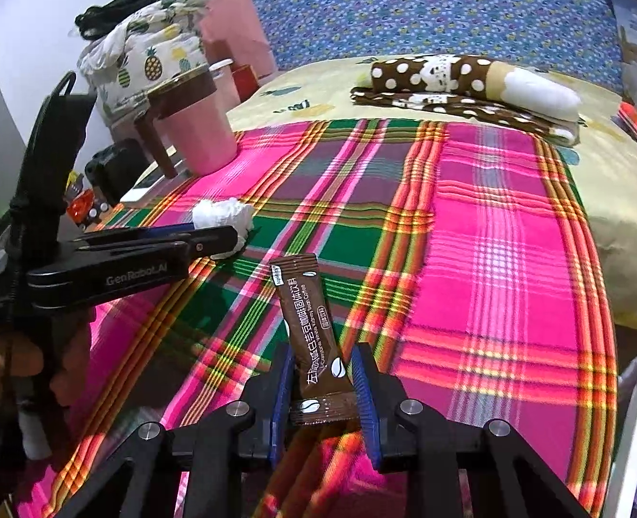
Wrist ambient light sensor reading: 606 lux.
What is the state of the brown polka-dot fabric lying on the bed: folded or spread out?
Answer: The brown polka-dot fabric is folded.
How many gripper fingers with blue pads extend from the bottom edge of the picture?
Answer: Two fingers.
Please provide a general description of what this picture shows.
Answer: The picture shows a black gripper positioned around a brown sachet on a colourful plaid cloth, with a second gripper device, a pink jug and a bed also in view.
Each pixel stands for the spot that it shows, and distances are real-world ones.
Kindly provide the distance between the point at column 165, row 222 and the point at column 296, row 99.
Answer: 65.4 cm
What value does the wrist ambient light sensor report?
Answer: The wrist ambient light sensor reports 606 lux.
